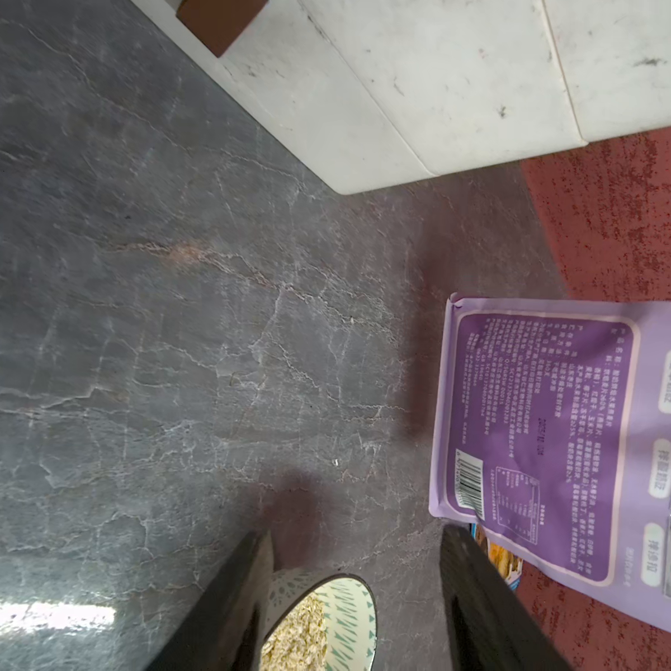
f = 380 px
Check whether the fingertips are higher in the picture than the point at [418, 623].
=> Yes.
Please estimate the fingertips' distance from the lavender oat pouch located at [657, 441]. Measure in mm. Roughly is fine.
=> About 190 millimeters straight-line.
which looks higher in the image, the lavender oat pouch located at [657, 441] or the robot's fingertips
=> The lavender oat pouch located at [657, 441] is higher in the image.
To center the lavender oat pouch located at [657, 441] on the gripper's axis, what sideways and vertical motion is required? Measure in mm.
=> Shift 159 millimeters to the right and 49 millimeters down.
